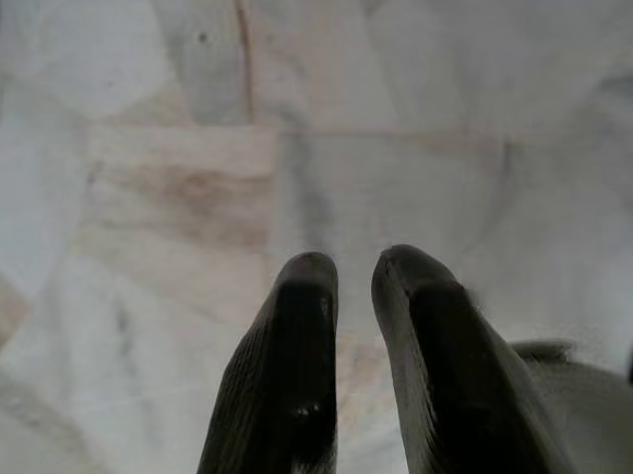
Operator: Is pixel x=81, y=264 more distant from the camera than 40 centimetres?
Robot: yes
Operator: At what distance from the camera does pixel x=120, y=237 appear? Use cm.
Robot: 76.9 centimetres
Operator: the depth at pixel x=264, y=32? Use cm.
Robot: 70.4 centimetres
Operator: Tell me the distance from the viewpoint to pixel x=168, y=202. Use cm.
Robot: 74.2 centimetres
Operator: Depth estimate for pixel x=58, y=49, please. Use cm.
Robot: 85.3 centimetres
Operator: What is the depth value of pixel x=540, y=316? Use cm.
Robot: 63.2 centimetres
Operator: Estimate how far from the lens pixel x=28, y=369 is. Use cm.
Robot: 81.4 centimetres
